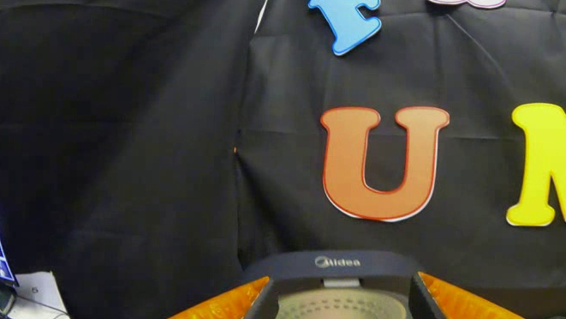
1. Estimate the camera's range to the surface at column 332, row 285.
0.189 metres
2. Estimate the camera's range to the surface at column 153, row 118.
0.709 metres
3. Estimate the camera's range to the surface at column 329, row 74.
0.708 metres
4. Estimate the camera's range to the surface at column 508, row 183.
0.399 metres
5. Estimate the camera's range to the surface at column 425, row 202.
0.512 metres
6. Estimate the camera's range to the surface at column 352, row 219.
0.606 metres
